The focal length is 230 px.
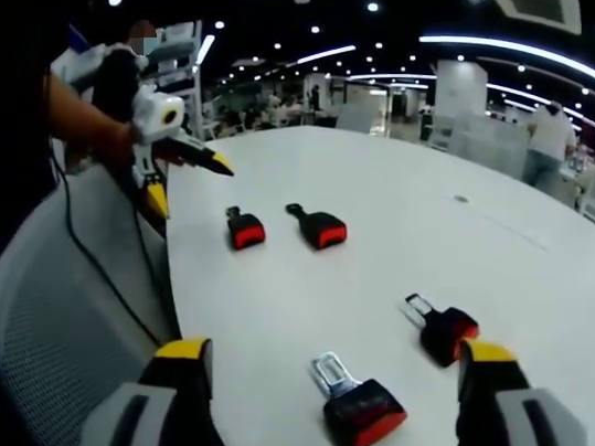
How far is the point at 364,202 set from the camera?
0.47m

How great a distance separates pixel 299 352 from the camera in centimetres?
18.9

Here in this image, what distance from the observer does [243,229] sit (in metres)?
0.33

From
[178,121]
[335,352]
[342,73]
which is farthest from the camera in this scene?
[342,73]

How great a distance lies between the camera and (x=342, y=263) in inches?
11.79

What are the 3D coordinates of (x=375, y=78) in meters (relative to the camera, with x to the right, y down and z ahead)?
(2.017, -4.053, 5.298)

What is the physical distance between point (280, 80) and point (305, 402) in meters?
6.76

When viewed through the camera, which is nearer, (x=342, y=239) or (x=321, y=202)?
(x=342, y=239)

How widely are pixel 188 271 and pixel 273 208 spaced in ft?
0.70

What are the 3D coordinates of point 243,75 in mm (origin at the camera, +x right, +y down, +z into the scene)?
(-1554, -3971, 5259)

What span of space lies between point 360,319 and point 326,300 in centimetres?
4.4

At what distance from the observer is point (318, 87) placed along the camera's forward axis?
222.88 inches

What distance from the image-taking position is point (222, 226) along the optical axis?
0.41 m

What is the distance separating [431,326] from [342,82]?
6898mm

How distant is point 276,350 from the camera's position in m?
0.19

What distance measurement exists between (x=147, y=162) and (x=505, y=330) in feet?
1.66

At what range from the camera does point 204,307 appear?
24.3cm

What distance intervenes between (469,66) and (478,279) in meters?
5.55

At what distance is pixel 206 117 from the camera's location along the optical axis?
16.049 feet

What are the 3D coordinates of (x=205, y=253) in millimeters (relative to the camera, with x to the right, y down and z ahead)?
(-142, 44, 337)

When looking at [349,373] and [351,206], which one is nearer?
[349,373]

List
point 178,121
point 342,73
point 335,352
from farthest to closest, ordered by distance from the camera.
point 342,73 > point 178,121 > point 335,352

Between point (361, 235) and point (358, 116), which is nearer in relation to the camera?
point (361, 235)
